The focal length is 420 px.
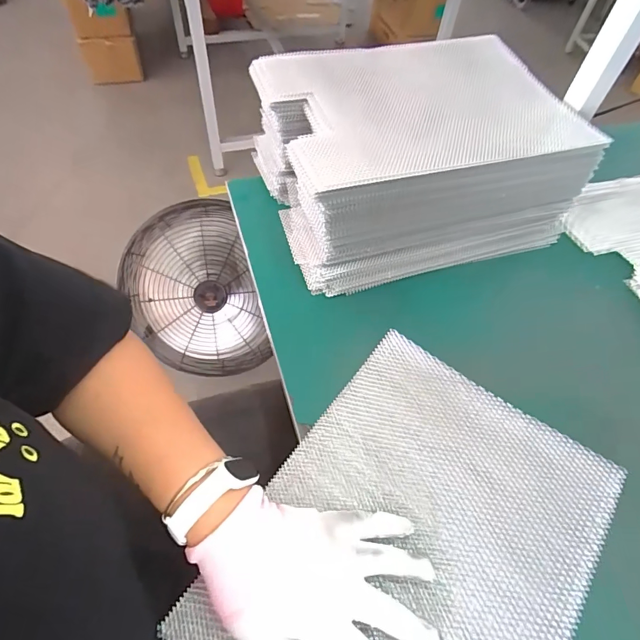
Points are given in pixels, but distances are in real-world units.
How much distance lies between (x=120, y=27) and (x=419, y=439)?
2352 millimetres

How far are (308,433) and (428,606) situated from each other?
0.163 metres

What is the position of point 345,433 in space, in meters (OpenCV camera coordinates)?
(0.024, 0.107, 0.393)

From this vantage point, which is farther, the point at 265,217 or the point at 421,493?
the point at 265,217

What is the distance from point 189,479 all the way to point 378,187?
0.303 meters

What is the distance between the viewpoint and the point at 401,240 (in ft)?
1.536

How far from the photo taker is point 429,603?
320 millimetres

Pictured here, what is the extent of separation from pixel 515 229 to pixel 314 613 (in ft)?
1.523

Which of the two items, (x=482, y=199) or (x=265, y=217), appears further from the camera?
(x=265, y=217)

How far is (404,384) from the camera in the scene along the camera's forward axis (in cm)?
41.9

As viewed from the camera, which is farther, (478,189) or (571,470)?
(478,189)

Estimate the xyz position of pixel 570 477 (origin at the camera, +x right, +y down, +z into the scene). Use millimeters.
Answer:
(223, 140, 372)

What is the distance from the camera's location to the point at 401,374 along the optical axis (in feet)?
1.391

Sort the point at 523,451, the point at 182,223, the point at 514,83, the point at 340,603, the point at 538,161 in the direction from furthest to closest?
the point at 182,223, the point at 514,83, the point at 538,161, the point at 523,451, the point at 340,603

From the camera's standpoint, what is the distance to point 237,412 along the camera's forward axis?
0.510 metres

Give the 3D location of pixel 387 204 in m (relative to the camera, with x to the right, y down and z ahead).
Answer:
(0.067, -0.116, 0.418)

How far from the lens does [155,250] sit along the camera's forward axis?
3.321ft

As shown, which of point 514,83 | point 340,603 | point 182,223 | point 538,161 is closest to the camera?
point 340,603

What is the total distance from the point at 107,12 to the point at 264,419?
7.189 ft

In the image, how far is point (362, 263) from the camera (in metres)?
0.476

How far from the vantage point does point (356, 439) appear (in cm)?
39.1

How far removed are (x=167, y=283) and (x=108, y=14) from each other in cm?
164.6

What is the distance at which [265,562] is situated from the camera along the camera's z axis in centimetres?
29.4
